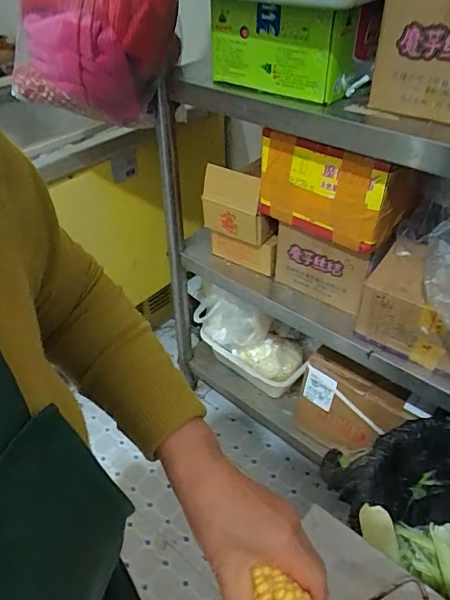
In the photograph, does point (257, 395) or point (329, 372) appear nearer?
point (329, 372)

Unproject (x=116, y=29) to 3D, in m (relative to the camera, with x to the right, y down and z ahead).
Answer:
(-0.183, -0.457, 0.769)

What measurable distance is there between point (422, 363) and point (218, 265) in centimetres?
54.4

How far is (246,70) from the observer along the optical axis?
85.1cm

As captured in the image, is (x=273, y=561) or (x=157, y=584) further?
(x=157, y=584)

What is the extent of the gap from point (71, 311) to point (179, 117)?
779mm

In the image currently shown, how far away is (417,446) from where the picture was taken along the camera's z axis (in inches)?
36.49

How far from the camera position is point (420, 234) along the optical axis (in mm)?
915

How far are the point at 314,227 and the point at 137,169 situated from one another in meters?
0.57

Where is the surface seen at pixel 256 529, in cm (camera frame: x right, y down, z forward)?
(2.3, 16.5, 32.8)

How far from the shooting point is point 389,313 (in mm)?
881

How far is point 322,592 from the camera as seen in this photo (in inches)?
13.34

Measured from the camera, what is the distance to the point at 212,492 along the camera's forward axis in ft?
1.11

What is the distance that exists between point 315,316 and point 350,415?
30.0 cm

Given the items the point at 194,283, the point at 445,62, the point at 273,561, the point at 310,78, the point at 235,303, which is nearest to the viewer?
the point at 273,561

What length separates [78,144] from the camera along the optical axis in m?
1.22

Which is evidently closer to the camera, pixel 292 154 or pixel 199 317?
pixel 292 154

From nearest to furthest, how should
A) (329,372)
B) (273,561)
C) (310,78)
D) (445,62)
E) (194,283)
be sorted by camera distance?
(273,561)
(445,62)
(310,78)
(329,372)
(194,283)

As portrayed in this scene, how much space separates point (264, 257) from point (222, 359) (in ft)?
1.56

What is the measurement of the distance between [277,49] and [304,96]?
10.0 centimetres

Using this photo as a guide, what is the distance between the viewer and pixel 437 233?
0.81 m

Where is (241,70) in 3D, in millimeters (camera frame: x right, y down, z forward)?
(32, -434, 860)

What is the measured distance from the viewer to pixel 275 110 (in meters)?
0.84
